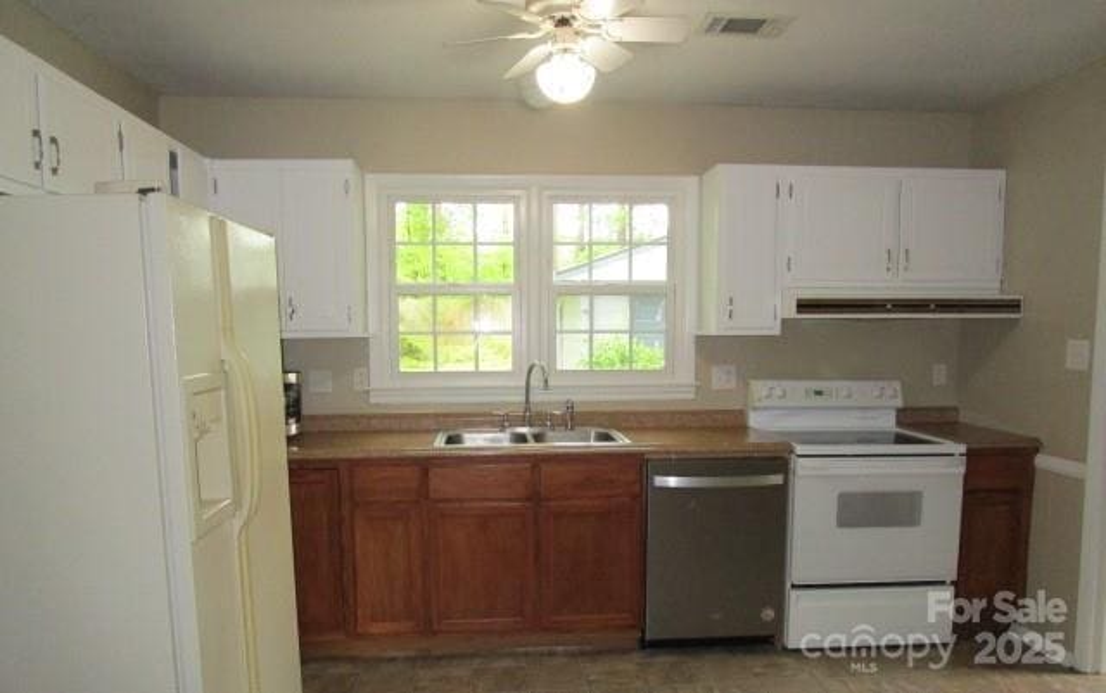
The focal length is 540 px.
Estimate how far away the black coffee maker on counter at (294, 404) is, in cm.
263.3
